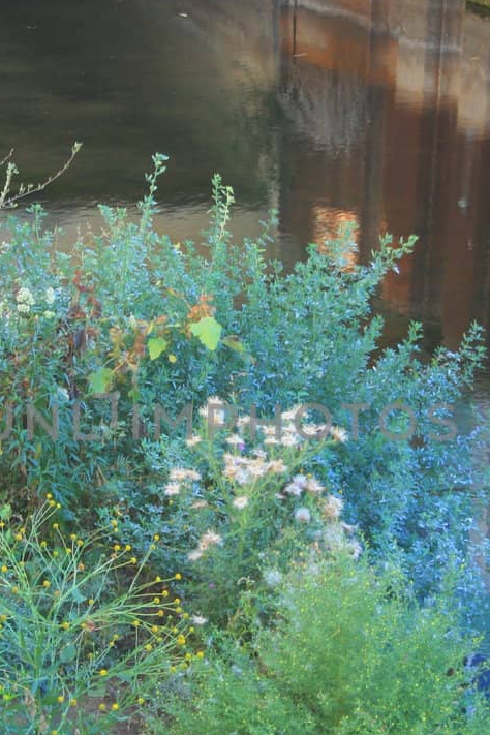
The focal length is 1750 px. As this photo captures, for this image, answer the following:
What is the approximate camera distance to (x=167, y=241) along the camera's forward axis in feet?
21.7

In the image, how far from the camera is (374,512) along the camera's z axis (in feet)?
19.7

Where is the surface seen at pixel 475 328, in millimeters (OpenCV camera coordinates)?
(870, -148, 6652)

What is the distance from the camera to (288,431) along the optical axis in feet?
18.1

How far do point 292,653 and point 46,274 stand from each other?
2.41 metres

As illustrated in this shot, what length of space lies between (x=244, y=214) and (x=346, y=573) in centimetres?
689

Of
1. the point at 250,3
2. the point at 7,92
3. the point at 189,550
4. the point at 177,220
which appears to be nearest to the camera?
the point at 189,550

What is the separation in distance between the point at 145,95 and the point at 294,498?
8.84 meters

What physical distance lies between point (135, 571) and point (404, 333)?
13.0 feet

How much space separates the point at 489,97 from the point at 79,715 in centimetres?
978

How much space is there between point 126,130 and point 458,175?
258 centimetres

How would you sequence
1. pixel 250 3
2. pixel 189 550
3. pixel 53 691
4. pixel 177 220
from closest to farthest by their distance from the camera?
pixel 53 691, pixel 189 550, pixel 177 220, pixel 250 3

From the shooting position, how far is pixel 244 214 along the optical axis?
37.4ft

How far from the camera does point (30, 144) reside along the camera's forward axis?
1273 cm

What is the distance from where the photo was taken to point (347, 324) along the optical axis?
836 centimetres

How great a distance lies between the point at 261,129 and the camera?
13.2 meters

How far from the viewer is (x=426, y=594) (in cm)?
594

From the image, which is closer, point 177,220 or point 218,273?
point 218,273

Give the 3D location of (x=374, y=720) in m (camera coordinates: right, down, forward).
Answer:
(0.33, 0.88, 4.37)

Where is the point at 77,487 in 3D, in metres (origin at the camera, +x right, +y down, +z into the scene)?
(-0.56, 0.40, 5.86)

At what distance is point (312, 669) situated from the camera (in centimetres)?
450

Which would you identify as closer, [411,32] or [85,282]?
[85,282]

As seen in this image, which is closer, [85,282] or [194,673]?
[194,673]
